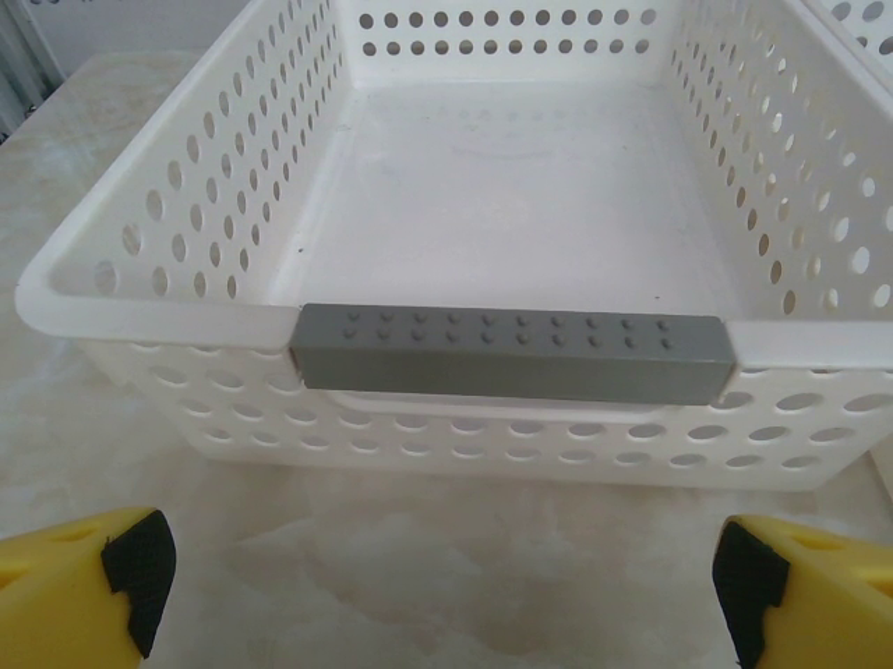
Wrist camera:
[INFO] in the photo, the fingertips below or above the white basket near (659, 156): below
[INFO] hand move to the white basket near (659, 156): 110 millimeters right; 34 millimeters up; 221 millimeters forward
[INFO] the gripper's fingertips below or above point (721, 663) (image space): above
